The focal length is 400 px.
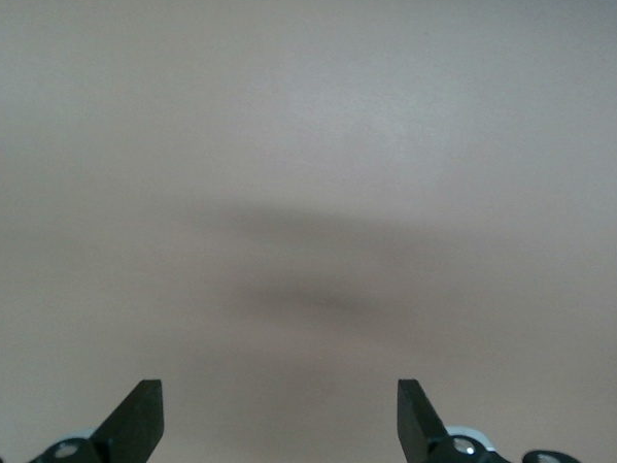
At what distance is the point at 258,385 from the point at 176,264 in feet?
0.589

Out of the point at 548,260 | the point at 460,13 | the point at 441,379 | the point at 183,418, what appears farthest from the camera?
the point at 183,418

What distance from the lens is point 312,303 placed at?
46.6 cm

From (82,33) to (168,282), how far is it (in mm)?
293

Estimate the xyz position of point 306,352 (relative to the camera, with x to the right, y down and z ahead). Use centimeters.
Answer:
(-0.3, 14.5, 47.8)

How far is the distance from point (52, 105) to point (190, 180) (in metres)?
0.182

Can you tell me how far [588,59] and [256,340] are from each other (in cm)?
46.0

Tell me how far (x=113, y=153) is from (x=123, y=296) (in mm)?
174

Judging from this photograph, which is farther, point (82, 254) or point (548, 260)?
point (82, 254)

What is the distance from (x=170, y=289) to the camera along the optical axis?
1.581ft

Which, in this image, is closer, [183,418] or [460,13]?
[460,13]

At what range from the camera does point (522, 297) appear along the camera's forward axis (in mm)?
439

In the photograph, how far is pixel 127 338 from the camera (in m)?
0.500

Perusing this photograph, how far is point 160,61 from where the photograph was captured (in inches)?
17.07

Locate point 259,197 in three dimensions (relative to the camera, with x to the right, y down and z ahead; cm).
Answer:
(-5.6, -3.8, 45.0)

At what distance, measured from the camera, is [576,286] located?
43.1cm

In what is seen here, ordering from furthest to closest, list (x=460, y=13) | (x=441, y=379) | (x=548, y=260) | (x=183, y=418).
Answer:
1. (x=183, y=418)
2. (x=441, y=379)
3. (x=548, y=260)
4. (x=460, y=13)

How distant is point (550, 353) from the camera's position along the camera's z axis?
1.467 ft

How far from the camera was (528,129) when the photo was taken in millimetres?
407

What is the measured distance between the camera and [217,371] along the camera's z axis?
0.495m

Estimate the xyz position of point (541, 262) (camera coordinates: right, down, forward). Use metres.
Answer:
(0.252, 0.033, 0.430)

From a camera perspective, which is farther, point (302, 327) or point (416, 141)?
point (302, 327)

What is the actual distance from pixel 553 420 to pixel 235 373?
381 mm
